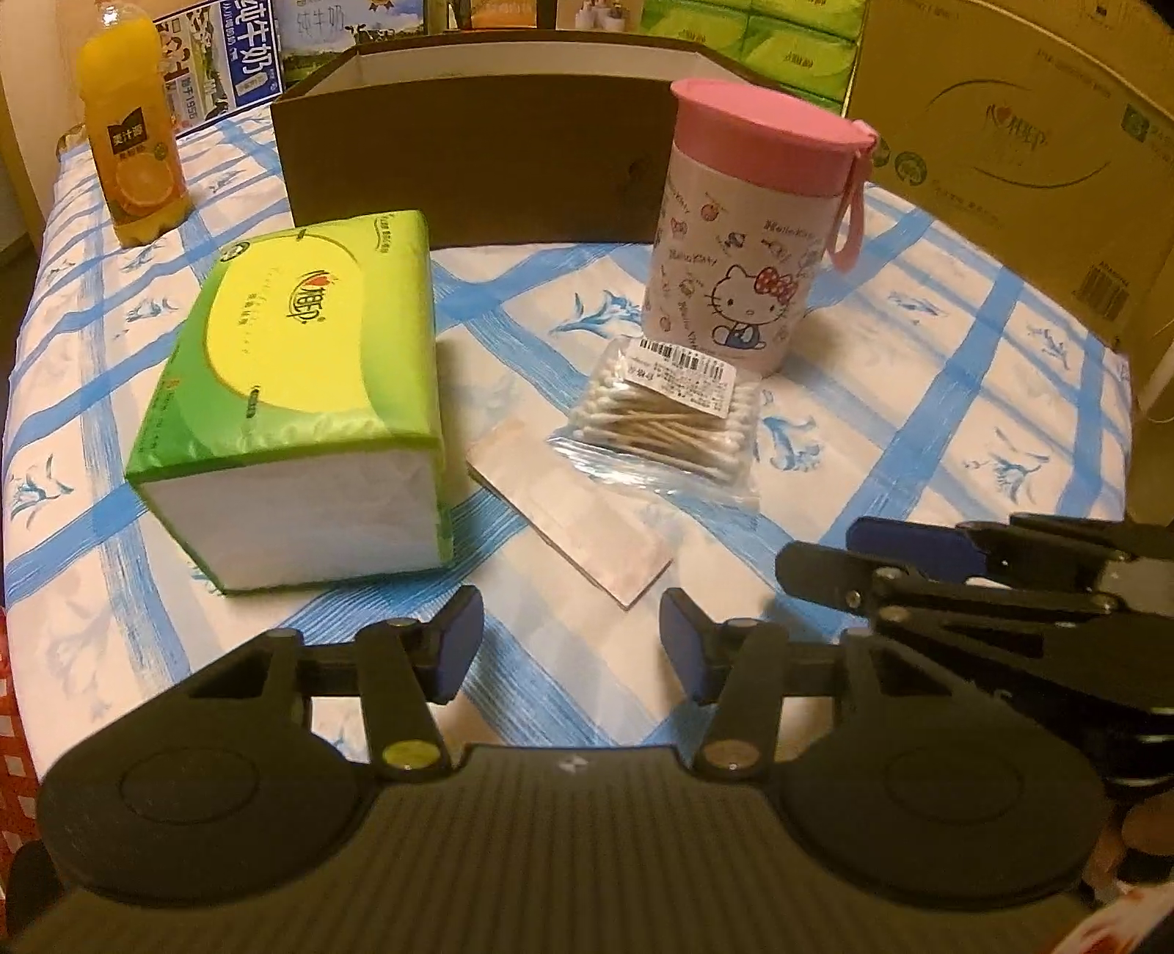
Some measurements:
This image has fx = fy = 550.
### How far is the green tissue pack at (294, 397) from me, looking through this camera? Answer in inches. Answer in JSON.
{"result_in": 5.4}

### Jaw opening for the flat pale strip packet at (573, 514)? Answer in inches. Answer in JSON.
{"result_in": 1.2}

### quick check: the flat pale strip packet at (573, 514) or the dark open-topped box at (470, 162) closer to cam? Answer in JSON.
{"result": "flat pale strip packet"}

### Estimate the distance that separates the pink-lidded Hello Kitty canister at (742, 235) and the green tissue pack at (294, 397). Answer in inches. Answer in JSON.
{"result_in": 7.3}

